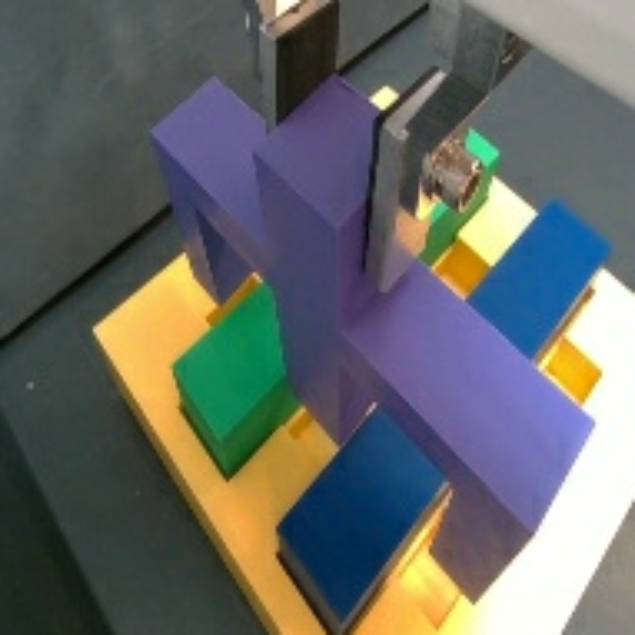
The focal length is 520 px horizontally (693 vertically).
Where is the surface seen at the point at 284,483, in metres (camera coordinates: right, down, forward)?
(-0.015, 0.057, 0.239)

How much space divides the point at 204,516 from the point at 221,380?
5.2 cm

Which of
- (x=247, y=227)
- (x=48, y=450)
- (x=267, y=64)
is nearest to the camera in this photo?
(x=267, y=64)

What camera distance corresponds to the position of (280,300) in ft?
0.599

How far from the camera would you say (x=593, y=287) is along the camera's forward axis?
291mm

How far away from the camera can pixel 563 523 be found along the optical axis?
9.18 inches

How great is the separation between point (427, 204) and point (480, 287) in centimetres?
14.0

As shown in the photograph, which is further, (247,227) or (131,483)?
(131,483)

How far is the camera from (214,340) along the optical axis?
23.8 cm

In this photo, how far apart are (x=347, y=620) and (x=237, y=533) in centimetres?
6.2

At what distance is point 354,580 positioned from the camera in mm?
191

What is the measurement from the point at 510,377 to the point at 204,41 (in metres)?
0.316

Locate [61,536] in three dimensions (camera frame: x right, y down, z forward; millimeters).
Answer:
(-137, 88, 275)

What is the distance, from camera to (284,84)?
0.466 feet

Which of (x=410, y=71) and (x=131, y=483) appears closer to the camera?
(x=131, y=483)

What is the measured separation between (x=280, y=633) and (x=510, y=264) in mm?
169

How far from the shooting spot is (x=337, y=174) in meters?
0.136

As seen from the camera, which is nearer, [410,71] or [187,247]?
[187,247]

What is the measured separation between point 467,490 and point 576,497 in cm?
12.1

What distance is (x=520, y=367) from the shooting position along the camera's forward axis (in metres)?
0.150

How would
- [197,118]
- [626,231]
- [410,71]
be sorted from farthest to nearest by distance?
[410,71] → [626,231] → [197,118]

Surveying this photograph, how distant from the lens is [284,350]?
20.8 cm

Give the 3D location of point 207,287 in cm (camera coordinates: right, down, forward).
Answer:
(-5.2, -1.1, 24.5)
